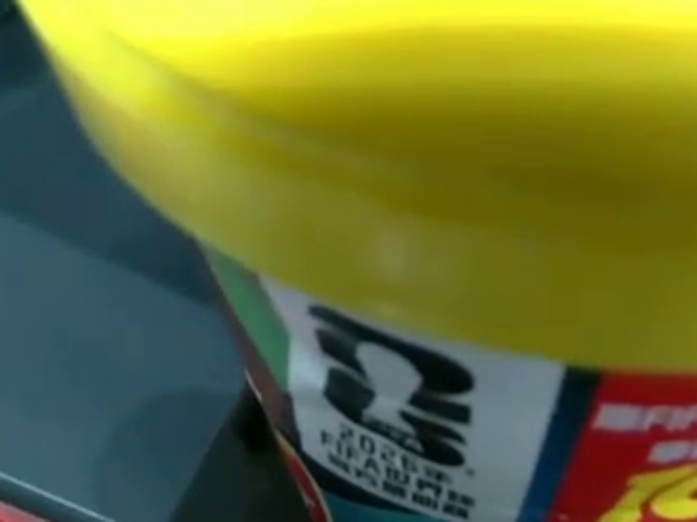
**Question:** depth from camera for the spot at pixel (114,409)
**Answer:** About 0.339 m

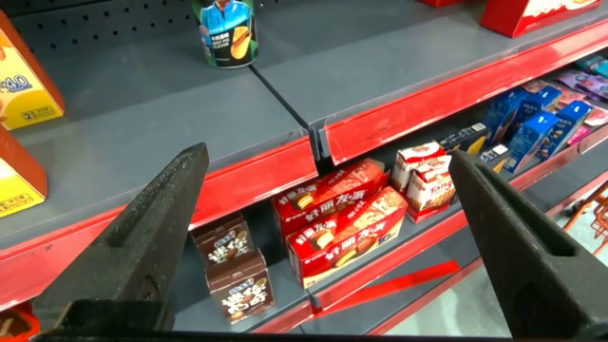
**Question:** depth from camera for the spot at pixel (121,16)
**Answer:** About 0.422 m

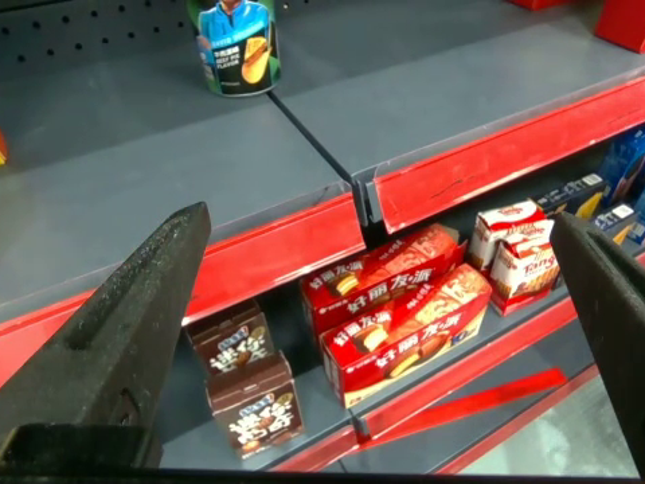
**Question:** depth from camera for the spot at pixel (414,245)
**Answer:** About 0.659 m

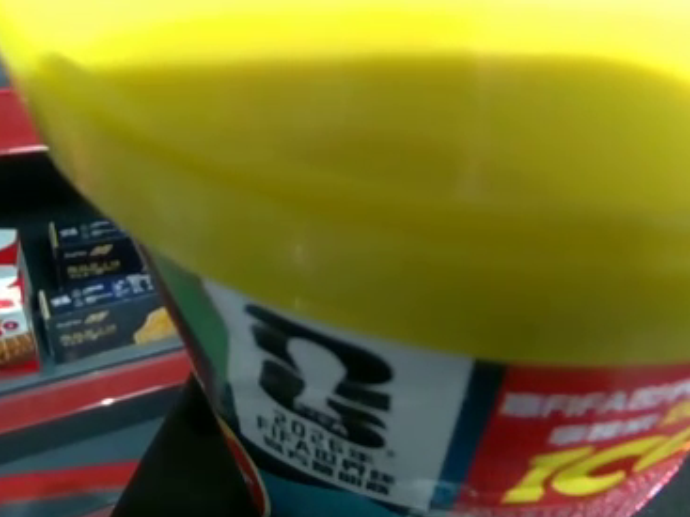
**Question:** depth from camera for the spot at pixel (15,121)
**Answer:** About 0.396 m

